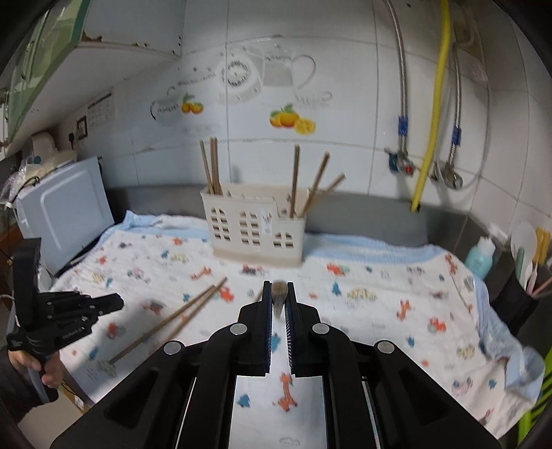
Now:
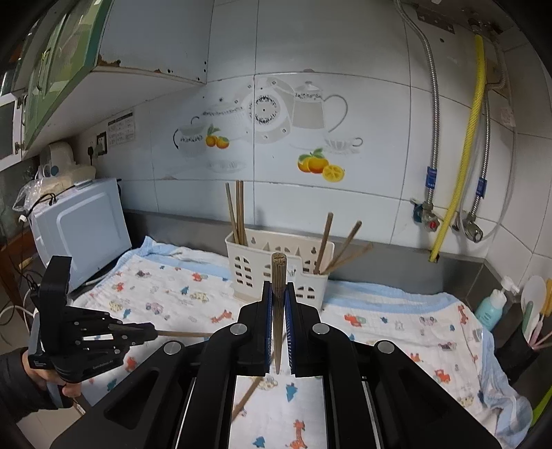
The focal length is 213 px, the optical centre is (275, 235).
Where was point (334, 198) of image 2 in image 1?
[307, 149]
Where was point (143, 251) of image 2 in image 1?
[125, 225]
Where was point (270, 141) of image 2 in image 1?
[242, 101]
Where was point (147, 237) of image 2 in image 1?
[128, 212]
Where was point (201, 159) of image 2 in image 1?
[178, 126]
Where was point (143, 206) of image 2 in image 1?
[123, 181]
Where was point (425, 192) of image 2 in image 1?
[398, 141]
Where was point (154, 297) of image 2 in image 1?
[136, 264]
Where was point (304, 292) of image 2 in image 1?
[282, 240]
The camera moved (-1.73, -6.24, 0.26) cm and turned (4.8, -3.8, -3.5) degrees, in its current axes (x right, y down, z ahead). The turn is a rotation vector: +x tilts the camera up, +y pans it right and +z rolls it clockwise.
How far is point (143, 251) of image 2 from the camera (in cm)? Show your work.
Match in image 1: (125, 225)
Lens distortion: too large to triangulate
Depth by eye ≈ 58.5 cm
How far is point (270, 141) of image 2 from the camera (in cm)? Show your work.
Match in image 1: (242, 101)
Lens distortion: too large to triangulate
Depth by eye ≈ 42.4 cm
